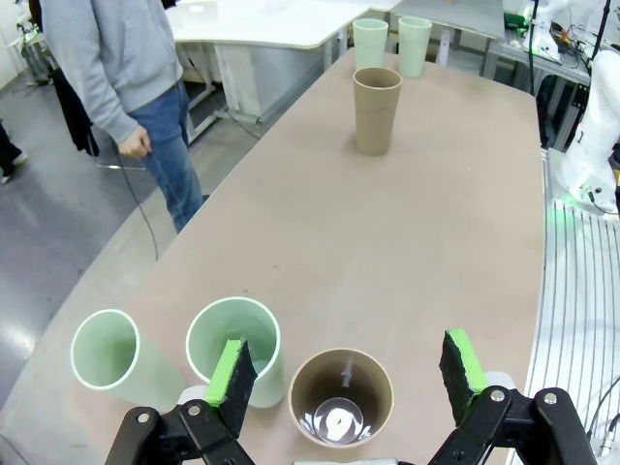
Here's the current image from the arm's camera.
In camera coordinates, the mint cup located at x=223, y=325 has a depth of 0.344 metres.
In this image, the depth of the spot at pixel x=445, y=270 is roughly 0.515 metres.
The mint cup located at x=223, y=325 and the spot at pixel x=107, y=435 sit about 0.268 metres from each other.
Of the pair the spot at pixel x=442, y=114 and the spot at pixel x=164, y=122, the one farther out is the spot at pixel x=164, y=122.
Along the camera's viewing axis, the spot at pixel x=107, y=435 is 0.374 metres out.
